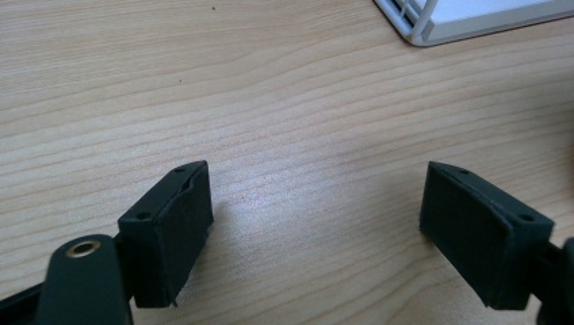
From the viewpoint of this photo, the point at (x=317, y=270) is 10 cm away.
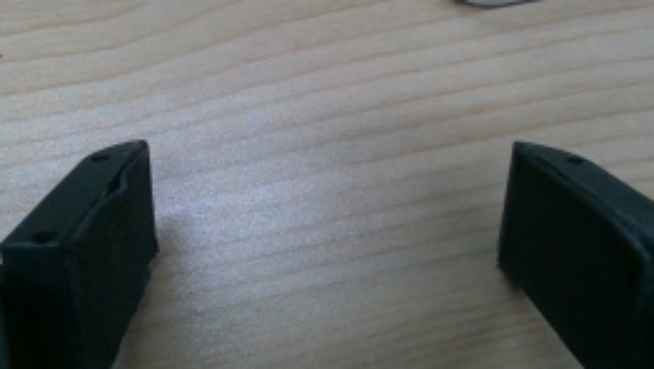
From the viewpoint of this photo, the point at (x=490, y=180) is 12 cm away.
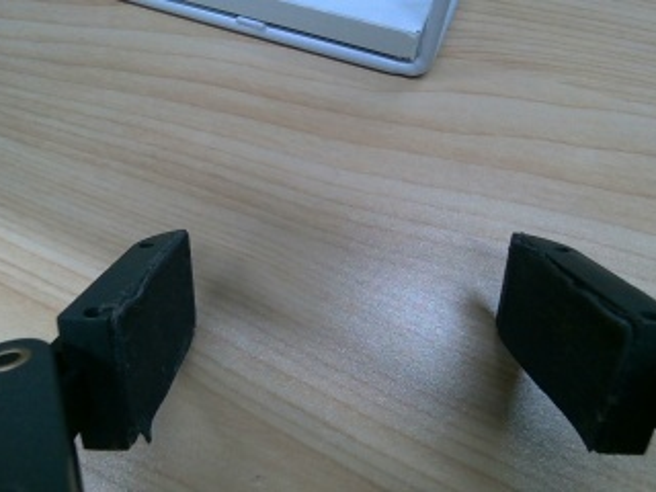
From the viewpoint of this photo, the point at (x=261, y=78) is 14 cm away.
